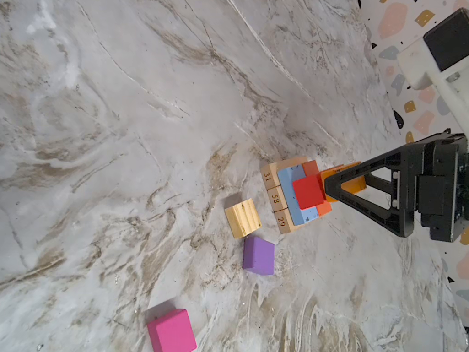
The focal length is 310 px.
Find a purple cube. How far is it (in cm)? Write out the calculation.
Pixel: (257, 247)
Opposite edges: (257, 273), (260, 238)
Apparent size = sqrt((260 - 257)^2 + (273 - 238)^2) = 35 px
Physical size: about 3.3 cm
Depth = focal length * physical size / apparent size = 310 * 3.3 / 35 = 29.2 cm
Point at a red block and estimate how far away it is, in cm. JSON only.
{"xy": [309, 186], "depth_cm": 32.4}
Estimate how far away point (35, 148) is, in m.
0.226
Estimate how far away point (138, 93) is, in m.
0.287
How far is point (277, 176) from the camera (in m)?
0.350
